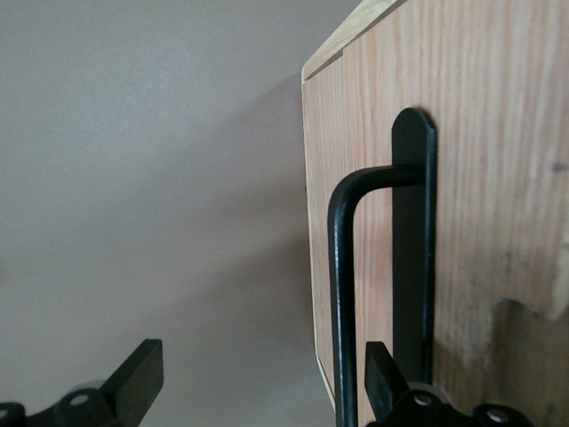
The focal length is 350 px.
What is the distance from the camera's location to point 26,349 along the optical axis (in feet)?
1.204

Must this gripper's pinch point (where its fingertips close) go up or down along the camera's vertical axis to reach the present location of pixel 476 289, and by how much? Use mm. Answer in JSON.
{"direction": "up", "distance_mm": 28}

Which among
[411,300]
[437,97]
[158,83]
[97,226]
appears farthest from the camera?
[97,226]

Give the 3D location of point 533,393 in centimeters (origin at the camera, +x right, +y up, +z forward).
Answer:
(7.1, -5.1, 9.9)

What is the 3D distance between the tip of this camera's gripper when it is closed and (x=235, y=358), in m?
0.277

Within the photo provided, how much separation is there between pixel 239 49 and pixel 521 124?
29.8 centimetres

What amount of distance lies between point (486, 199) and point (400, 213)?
0.049 metres

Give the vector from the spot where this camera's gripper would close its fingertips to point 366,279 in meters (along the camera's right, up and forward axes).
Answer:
(0.059, 0.016, 0.040)

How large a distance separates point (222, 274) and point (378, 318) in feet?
0.745

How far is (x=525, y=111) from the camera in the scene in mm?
92

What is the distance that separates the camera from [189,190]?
356 mm

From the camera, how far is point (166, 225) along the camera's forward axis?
361mm

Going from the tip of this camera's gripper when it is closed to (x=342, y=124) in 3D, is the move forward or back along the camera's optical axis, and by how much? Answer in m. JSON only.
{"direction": "forward", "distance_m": 0.067}

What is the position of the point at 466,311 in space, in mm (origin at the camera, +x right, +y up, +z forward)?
(64, -34, 123)

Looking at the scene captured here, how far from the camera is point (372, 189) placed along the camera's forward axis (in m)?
0.139

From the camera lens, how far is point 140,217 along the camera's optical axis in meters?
0.355

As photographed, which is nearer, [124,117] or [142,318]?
[124,117]

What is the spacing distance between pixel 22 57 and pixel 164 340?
310mm

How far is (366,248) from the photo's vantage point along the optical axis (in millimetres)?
199

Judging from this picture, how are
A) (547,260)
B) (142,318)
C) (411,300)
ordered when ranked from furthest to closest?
(142,318) > (411,300) > (547,260)

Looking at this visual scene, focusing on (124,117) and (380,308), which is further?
(124,117)

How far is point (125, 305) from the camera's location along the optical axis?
37.4cm

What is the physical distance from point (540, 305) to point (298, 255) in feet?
0.999

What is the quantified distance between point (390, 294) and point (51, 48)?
1.157 ft

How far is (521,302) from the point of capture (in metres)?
0.099

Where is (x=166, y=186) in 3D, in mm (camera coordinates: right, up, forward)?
(-123, 33, 352)

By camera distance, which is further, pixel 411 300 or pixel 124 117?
pixel 124 117
